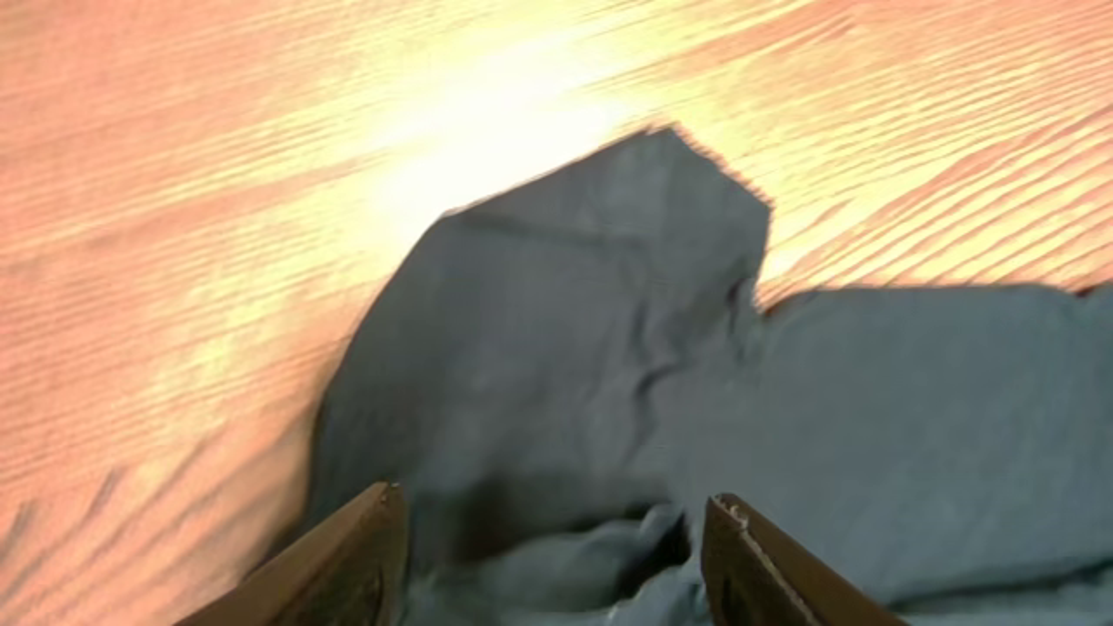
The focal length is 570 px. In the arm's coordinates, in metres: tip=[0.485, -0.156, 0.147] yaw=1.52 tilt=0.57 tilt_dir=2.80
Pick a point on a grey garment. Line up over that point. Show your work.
Grey garment: pixel (569, 388)
Where the gripper would land: (491, 420)
Error right in the picture ≈ 0.034 m
Error up in the picture ≈ 0.014 m
Picture right, in the arm's axes = (cos(yaw), sin(yaw)) = (cos(1.52), sin(1.52)) = (0.051, 0.999)
Picture up, in the arm's axes = (-sin(yaw), cos(yaw)) = (-0.999, 0.051)
Move = error right × picture right + error up × picture up = 0.034 × (0.051, 0.999) + 0.014 × (-0.999, 0.051) = (-0.012, 0.035) m
Goal = tip + move = (0.485, -0.156) + (-0.012, 0.035) = (0.473, -0.121) m
Length of the move = √((-0.012)² + 0.035²) = 0.037 m
Lined up already (within 0.02 m)? 0.037 ≥ 0.02, so no
